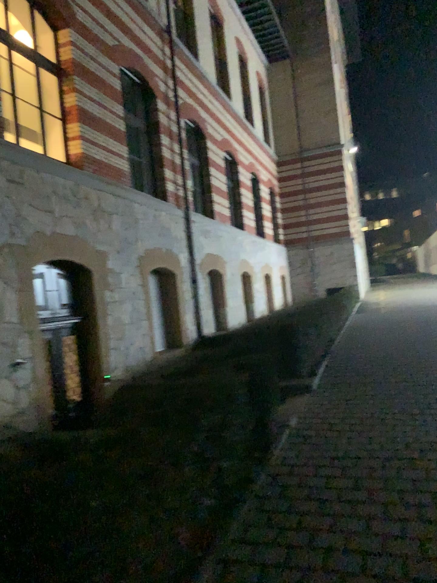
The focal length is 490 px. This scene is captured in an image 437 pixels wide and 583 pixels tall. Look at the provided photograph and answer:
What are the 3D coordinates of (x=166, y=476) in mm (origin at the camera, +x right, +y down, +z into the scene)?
(-276, 1026, 2609)

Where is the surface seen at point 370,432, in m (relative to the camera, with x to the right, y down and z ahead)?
(1.42, 1.37, 4.49)

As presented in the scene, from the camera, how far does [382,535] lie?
2756 mm

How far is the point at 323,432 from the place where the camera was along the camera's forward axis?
4.66m

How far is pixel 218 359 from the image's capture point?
4633mm

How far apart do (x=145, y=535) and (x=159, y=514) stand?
0.21 m

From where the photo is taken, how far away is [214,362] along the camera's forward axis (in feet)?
14.7

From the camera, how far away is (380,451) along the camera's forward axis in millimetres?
4020

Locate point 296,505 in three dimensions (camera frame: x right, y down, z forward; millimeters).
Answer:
(515, 1448, 3188)

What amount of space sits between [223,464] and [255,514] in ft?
1.20

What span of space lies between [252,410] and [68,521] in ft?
9.62

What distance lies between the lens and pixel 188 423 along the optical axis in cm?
295

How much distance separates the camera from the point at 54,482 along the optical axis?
76.1 inches

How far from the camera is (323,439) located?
175 inches

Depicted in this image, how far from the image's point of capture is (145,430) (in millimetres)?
2588
